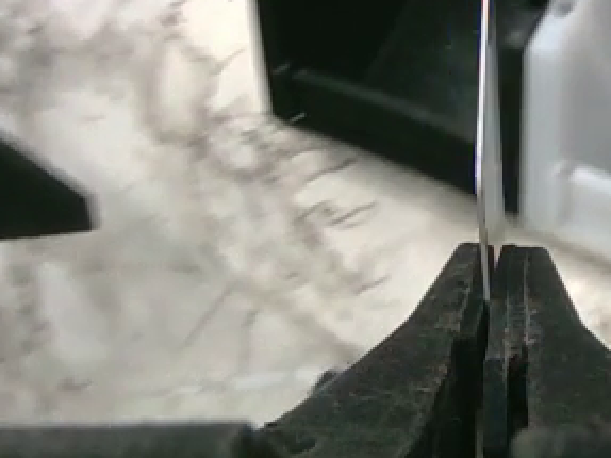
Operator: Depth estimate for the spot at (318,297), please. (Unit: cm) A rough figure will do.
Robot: 37 cm
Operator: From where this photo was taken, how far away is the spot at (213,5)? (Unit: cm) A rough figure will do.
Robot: 46 cm
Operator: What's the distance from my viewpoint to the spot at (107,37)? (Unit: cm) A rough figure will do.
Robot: 50 cm
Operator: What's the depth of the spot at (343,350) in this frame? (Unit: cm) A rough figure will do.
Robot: 36 cm
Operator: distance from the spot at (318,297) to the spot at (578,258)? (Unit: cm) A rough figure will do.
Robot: 11 cm
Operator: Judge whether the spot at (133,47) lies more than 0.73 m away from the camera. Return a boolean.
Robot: false
